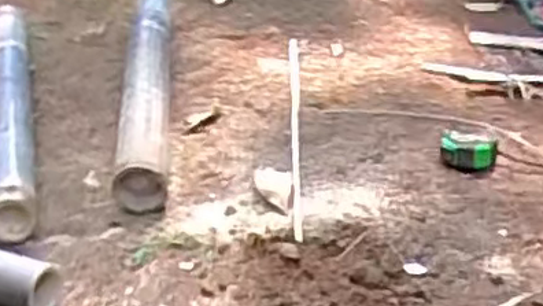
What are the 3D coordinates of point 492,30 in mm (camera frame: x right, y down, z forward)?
(444, -245, 1651)

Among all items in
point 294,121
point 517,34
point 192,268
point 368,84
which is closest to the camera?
point 192,268

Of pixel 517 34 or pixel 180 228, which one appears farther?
pixel 517 34

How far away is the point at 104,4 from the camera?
5.681ft

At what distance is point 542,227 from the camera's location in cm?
101.2

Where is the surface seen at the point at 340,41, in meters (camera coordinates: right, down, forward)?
(0.133, -0.213, 1.590)

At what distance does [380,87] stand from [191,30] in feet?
1.342

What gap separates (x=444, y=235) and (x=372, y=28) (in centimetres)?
77.8

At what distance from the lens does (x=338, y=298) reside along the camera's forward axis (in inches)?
35.31

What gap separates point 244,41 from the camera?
5.149ft

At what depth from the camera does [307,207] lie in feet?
3.427

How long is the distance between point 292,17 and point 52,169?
0.731 meters

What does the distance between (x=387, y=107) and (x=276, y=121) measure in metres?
0.188

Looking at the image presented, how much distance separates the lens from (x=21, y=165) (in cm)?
102.3

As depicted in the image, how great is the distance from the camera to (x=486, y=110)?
1319 mm

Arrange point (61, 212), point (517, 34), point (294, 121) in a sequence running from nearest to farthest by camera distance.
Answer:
point (61, 212) < point (294, 121) < point (517, 34)

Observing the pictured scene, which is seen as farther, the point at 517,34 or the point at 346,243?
the point at 517,34

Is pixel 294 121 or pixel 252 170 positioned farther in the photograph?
pixel 294 121

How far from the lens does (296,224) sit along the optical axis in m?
1.017

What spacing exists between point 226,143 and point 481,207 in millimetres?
381

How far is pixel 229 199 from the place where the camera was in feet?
3.540

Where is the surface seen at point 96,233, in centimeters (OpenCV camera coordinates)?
(-20.9, 9.7, 100.4)

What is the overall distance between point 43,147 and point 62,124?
8.8 centimetres
